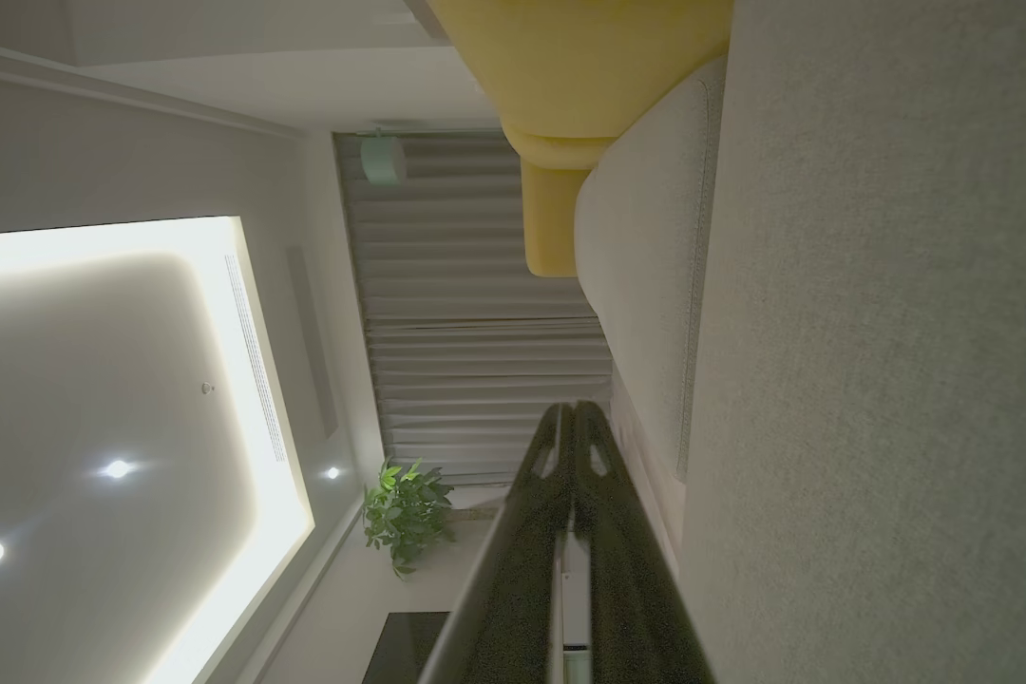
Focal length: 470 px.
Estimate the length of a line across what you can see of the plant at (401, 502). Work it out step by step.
True size: about 68.4 cm
Edge pixels: (380, 476), (433, 543)
Size in pixels = sqrt((433 - 380)^2 + (543 - 476)^2) = 85 px
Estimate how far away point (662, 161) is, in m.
0.601
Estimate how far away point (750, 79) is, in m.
0.289
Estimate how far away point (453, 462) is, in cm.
436.9
